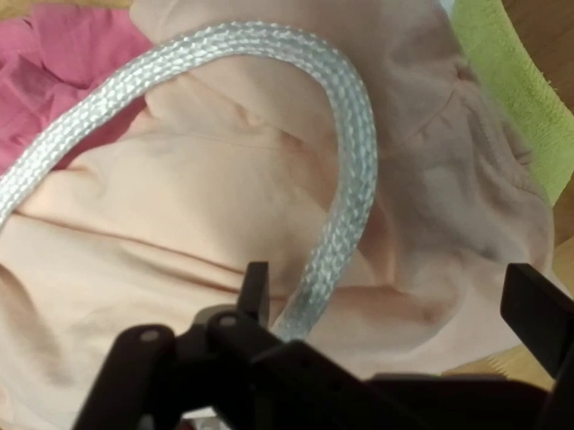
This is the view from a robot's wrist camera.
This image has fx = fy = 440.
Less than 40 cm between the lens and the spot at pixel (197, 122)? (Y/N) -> Y
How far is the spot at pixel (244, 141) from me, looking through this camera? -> 18 cm
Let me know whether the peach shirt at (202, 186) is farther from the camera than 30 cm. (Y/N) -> N
